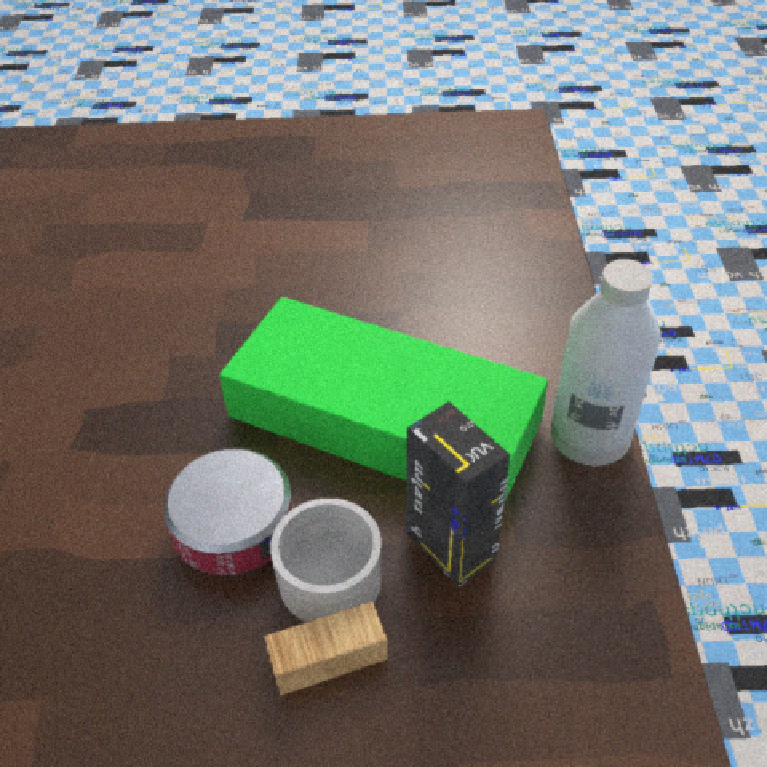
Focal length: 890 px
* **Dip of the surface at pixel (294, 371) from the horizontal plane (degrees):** 0
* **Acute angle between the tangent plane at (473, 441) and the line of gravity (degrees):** 90
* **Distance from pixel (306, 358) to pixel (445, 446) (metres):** 0.18
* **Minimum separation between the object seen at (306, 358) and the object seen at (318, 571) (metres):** 0.06
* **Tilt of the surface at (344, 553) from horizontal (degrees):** 0
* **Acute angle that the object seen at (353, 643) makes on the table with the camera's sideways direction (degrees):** 20
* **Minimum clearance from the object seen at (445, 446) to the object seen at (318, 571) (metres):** 0.03
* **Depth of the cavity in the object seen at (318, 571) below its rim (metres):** 0.04
